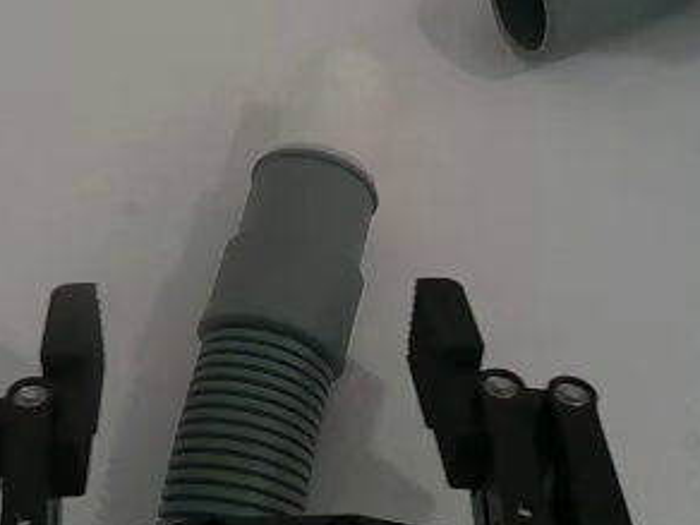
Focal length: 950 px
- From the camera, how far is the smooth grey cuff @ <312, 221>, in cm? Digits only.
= 16
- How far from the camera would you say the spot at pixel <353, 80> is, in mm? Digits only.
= 197
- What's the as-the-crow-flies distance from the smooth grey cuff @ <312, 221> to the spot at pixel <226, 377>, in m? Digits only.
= 0.03
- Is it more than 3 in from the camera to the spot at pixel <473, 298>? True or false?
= True.
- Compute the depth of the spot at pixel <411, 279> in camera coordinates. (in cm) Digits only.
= 19
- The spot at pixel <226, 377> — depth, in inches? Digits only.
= 6
